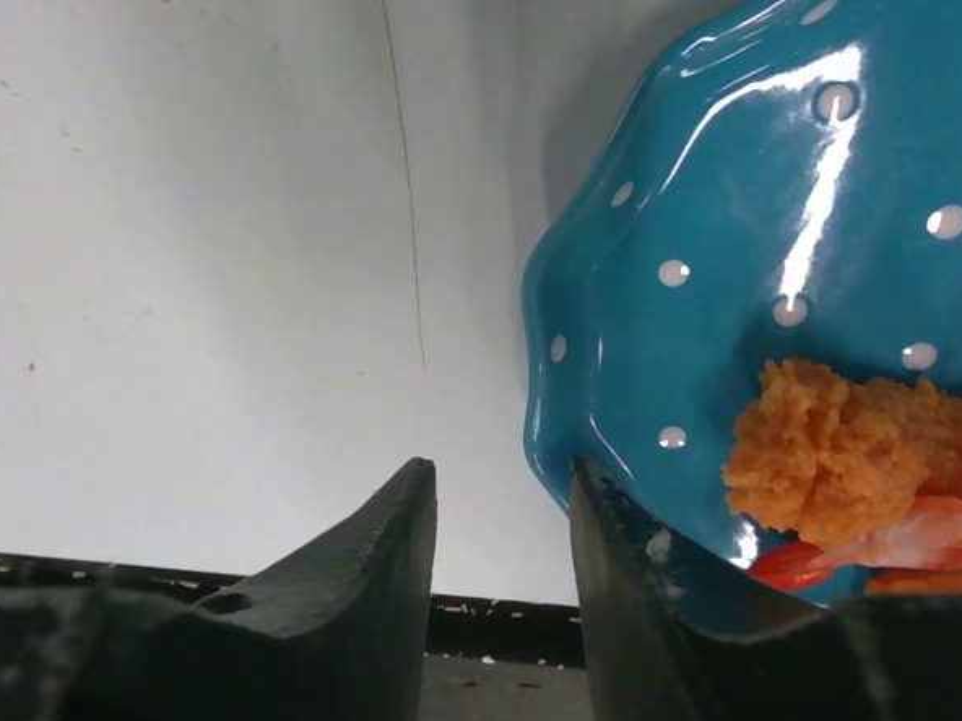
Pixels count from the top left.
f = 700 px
Query: Would rotating the camera to the right push the blue plate at pixel (879,202) further from the centre of view?
Result: No.
Query: Turning the photo 90 degrees so its right edge becomes the bottom, would the food at pixel (850,447) be below or above the gripper?
Result: Below.
Query: Suppose a robot must pull the blue plate at pixel (879,202), not push it, so it ends up further off-centre in the image. Which side of the blue plate at pixel (879,202) should the gripper hold, left or right?
Result: Right.
